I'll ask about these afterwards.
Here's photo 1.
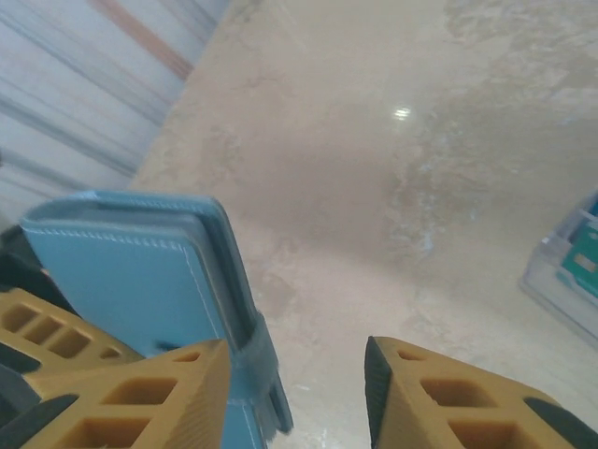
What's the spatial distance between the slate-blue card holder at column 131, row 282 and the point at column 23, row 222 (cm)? Approx. 4.1cm
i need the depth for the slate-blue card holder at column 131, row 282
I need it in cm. Approx. 10.6cm
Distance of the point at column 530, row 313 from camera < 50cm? Yes
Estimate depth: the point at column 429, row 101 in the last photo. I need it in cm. Approx. 36.2cm
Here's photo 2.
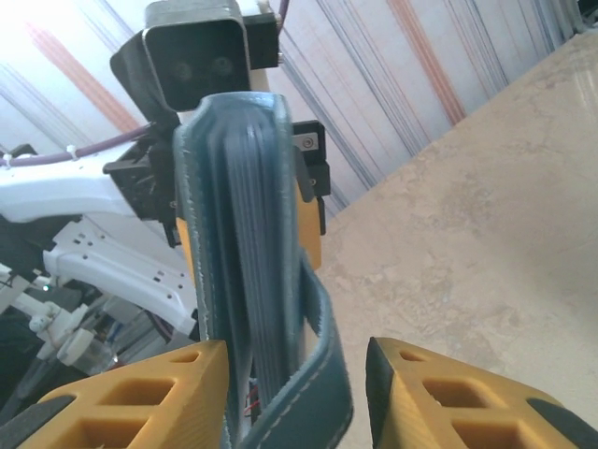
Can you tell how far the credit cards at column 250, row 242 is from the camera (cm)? Approx. 8.0cm
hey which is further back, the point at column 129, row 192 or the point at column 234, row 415 The point at column 129, row 192
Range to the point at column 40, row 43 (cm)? Approx. 60.3cm
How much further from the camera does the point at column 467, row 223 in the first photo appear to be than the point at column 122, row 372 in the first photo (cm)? Approx. 22.6cm
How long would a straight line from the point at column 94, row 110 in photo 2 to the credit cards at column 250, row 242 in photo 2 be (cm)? Approx. 70.6cm
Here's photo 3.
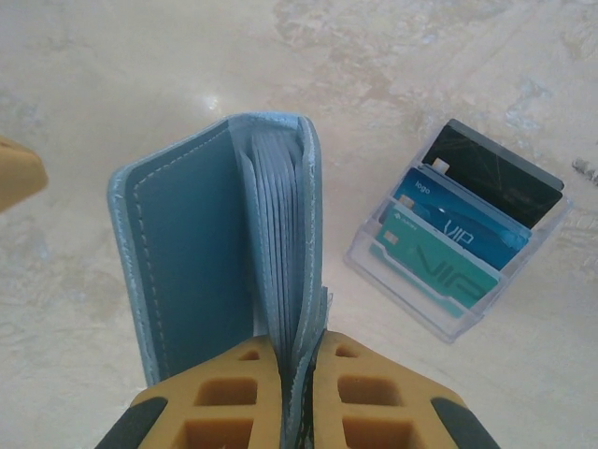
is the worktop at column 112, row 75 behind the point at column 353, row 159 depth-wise Yes
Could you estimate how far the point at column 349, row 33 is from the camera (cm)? Approx. 39.5cm
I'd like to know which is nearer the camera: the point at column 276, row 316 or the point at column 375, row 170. The point at column 276, row 316
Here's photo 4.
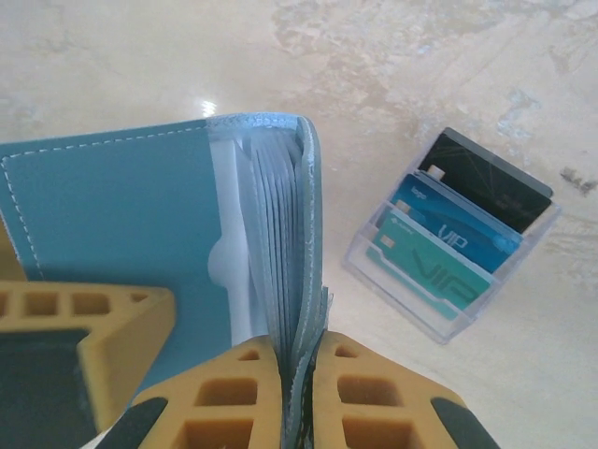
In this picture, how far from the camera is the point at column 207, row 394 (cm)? Approx. 6.7cm
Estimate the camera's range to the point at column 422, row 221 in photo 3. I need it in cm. Approx. 26.1cm
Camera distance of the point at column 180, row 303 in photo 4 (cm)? Approx. 13.1cm
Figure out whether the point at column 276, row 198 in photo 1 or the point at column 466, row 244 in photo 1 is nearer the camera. The point at column 466, row 244 in photo 1
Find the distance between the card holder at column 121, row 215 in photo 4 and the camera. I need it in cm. Approx. 11.3cm
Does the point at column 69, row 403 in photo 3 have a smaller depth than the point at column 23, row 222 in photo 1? No
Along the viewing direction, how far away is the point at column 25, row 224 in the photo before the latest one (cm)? Approx. 37.1cm
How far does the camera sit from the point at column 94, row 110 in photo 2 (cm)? Approx. 65.6cm
